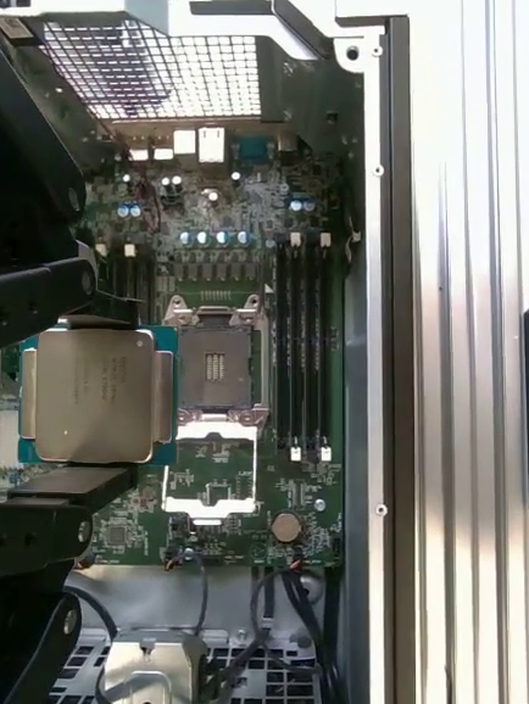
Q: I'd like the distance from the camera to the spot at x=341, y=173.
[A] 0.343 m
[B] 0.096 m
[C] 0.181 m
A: A
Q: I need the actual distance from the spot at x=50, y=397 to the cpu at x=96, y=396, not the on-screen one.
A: 0.015 m.
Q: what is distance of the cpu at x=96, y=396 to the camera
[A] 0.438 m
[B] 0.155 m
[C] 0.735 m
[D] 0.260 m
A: B
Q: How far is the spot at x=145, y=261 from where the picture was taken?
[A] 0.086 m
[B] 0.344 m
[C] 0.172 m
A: B
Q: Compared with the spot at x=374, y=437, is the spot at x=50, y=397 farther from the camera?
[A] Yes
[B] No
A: B
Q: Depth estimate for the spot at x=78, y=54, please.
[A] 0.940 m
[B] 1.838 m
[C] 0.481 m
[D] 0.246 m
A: D
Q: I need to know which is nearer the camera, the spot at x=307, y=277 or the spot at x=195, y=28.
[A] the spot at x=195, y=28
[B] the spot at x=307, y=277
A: A
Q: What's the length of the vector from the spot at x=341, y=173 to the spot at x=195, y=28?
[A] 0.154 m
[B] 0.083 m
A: A
